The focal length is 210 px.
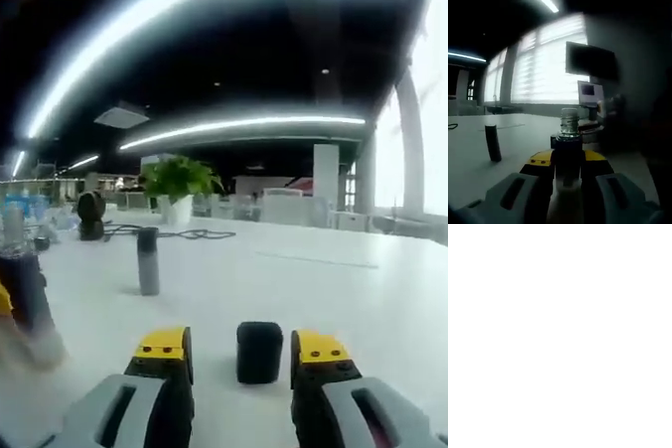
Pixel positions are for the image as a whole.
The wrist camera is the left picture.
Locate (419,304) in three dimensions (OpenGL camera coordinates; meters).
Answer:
(0.254, -0.106, -0.172)

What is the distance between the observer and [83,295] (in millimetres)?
223

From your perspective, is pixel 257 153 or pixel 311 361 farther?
pixel 257 153

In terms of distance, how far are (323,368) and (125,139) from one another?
532.3 cm

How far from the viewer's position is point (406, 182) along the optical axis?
5.089ft

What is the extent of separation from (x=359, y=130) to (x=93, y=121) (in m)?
5.301

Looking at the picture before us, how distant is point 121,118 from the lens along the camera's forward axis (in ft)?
10.277

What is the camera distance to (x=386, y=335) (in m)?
0.138

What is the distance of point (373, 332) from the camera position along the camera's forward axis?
148mm

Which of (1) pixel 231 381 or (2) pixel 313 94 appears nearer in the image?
(1) pixel 231 381

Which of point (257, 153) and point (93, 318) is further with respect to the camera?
point (257, 153)

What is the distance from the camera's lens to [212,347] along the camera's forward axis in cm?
15.7

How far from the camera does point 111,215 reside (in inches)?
46.77

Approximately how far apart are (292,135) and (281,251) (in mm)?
4137

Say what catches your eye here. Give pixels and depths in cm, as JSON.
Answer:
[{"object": "smooth white table", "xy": [398, 303], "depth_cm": 19.0}, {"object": "cap", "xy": [260, 351], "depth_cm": 11.1}]

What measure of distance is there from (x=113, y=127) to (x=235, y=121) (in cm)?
269.2

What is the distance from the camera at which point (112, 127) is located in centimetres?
381.7

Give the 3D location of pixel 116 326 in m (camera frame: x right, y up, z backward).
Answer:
(-0.109, -0.099, -0.172)
